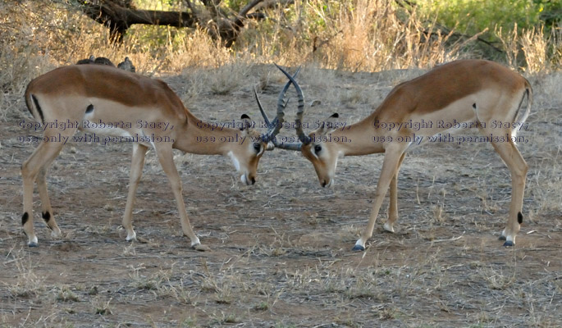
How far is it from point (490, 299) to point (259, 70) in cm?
1374

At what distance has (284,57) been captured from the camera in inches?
981

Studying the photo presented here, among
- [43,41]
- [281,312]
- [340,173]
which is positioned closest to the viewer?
[281,312]

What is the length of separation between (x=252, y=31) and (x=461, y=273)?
1907 centimetres

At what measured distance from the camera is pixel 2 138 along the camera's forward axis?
17.2m

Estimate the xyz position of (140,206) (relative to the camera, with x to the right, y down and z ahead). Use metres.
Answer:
(-1.25, 0.38, 14.02)

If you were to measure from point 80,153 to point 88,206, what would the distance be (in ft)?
10.0

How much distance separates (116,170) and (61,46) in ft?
23.5

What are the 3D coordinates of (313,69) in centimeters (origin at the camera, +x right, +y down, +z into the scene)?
(48, -139, 2312)

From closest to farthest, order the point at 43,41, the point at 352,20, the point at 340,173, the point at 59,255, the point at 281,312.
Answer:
the point at 281,312 → the point at 59,255 → the point at 340,173 → the point at 43,41 → the point at 352,20

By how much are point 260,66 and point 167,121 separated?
11.1m

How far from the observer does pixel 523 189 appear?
12.3 metres

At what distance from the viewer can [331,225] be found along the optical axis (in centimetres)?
1333

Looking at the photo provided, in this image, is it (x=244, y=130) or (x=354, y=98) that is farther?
(x=354, y=98)

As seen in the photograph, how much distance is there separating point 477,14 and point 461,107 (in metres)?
21.7

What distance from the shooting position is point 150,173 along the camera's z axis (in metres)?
15.8

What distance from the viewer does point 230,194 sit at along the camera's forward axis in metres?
14.8

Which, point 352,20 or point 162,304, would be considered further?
point 352,20

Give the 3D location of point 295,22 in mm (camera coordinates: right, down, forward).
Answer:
(258, -2471, 27453)

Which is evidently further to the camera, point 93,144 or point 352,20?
point 352,20

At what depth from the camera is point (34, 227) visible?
12.4 meters

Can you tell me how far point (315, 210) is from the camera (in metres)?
14.1

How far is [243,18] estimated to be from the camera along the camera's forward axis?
28625 mm
